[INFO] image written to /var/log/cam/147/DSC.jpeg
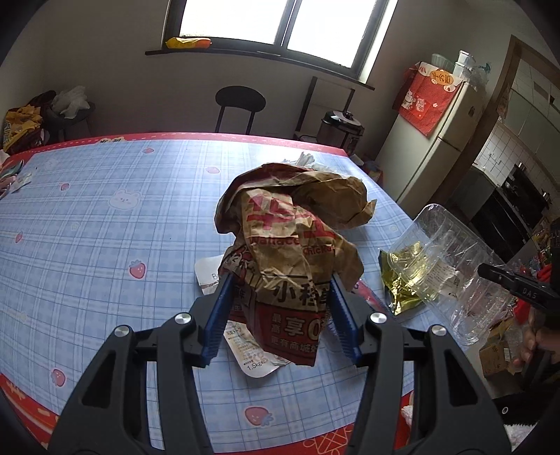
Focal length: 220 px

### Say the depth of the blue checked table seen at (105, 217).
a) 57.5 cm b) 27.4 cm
b

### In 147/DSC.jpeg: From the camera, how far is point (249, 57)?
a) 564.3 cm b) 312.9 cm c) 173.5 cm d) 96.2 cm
d

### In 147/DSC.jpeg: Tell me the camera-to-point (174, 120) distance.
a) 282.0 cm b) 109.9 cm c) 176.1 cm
b

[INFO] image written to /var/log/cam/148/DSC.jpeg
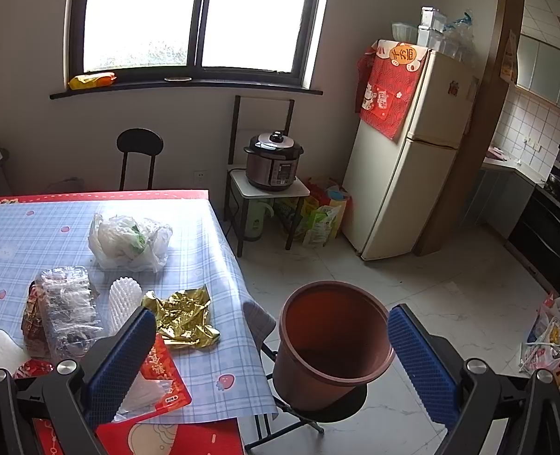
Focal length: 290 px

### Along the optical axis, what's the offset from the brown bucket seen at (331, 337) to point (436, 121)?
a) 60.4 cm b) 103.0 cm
a

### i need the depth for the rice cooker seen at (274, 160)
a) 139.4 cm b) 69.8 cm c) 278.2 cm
a

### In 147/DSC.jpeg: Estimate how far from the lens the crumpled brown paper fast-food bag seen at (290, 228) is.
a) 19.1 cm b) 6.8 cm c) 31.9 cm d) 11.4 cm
d

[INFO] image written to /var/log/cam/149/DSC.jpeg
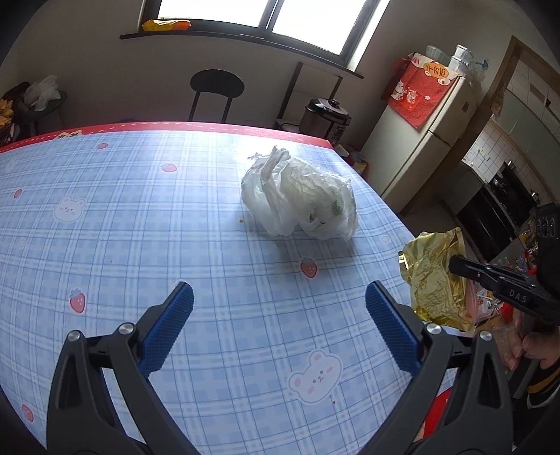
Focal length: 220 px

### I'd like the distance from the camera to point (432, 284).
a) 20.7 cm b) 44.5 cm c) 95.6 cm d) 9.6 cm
a

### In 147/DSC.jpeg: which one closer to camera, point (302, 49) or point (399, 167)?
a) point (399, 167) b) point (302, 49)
b

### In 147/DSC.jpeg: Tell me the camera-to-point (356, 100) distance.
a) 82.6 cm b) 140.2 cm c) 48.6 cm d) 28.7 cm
b

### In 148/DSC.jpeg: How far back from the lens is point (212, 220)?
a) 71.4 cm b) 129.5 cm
a

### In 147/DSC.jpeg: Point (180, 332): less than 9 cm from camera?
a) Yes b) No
a

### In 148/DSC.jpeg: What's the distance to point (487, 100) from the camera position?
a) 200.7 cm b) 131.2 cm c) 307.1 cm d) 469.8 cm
b

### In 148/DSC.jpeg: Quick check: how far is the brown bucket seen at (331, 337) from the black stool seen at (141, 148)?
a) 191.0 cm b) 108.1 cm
b

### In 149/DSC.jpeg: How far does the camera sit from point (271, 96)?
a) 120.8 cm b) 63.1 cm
a

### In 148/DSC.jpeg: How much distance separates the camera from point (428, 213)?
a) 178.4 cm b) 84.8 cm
a

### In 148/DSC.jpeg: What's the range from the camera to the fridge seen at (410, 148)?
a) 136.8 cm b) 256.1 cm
a

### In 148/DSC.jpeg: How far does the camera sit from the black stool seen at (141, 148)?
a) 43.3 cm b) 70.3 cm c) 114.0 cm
c

